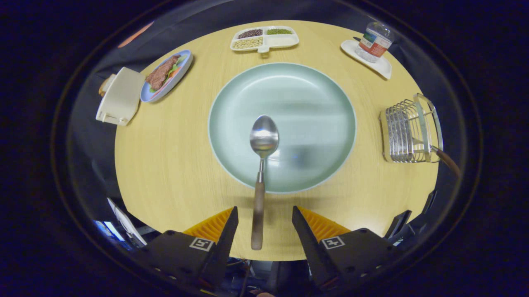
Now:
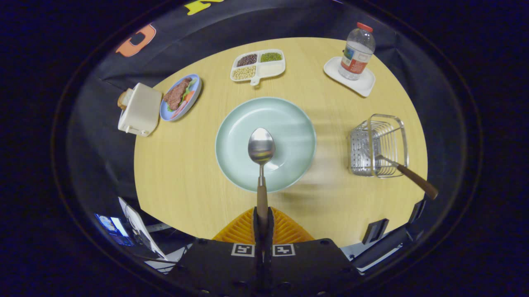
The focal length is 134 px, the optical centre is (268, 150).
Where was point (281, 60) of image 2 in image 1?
[292, 34]
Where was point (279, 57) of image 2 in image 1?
[289, 32]
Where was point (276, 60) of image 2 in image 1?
[286, 33]
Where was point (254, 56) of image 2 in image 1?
[259, 30]
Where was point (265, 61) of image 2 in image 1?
[273, 34]
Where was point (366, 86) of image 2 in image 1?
[385, 70]
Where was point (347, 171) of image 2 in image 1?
[382, 157]
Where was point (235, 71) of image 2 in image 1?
[236, 43]
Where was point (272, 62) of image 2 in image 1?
[282, 35]
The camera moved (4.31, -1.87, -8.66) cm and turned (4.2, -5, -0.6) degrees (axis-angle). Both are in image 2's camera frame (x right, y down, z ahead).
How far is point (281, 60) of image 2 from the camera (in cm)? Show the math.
In image 1: (292, 34)
Lens distortion: too large to triangulate
Depth ~ 29.5 cm
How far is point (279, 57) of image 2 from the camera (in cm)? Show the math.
In image 1: (289, 32)
Lens distortion: too large to triangulate
Depth ~ 30.3 cm
